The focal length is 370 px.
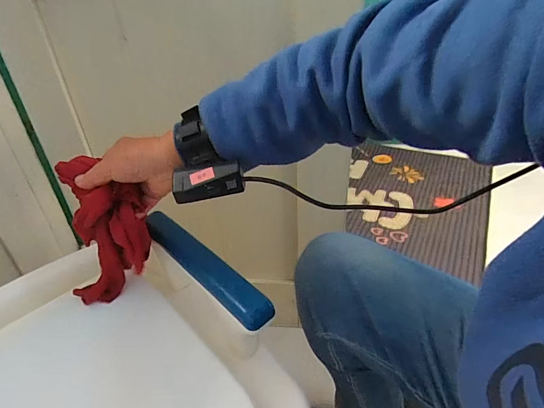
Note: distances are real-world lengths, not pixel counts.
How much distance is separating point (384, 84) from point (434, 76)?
42 mm

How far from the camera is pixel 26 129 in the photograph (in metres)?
0.654

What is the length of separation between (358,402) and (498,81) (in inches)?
20.49

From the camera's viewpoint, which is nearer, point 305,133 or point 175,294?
point 305,133

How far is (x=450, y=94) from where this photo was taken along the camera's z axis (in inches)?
9.82

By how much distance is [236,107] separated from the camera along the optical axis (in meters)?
0.362

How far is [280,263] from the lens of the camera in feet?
2.892

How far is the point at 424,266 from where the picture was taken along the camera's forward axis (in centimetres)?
51.9

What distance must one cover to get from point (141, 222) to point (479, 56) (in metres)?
0.360

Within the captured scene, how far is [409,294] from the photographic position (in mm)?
487

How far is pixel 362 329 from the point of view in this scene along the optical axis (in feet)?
1.622

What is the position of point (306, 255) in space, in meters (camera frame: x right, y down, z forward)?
(0.049, 0.075, 0.539)

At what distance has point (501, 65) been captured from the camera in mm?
220

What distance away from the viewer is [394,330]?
0.484 m

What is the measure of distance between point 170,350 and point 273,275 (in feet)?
1.460

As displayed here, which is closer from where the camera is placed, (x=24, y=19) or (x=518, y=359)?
(x=518, y=359)

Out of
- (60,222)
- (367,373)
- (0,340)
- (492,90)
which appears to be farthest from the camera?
(60,222)

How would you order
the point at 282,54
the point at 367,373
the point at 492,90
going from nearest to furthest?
the point at 492,90
the point at 282,54
the point at 367,373

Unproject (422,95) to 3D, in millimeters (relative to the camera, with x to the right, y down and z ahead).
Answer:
(105, -77, 268)

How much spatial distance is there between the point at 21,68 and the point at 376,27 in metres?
0.723

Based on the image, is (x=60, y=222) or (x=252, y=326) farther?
(x=60, y=222)

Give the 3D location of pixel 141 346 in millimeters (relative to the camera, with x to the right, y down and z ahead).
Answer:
(-169, 184, 461)

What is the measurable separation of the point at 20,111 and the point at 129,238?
0.420m
